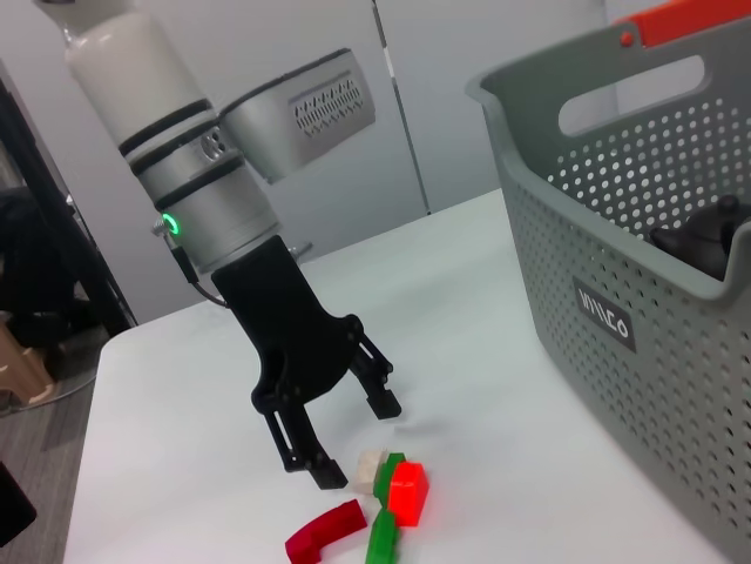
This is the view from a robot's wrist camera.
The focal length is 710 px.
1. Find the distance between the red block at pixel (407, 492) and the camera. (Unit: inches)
The red block at pixel (407, 492) sits about 16.0 inches away.
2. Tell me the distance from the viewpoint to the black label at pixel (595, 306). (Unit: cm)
Looks like 35.8 centimetres.
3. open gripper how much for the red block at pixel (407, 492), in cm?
I'd estimate 2.1 centimetres.
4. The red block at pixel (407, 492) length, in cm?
I'd say 3.5 centimetres.
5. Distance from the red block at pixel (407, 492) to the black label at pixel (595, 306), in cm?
15.1 centimetres
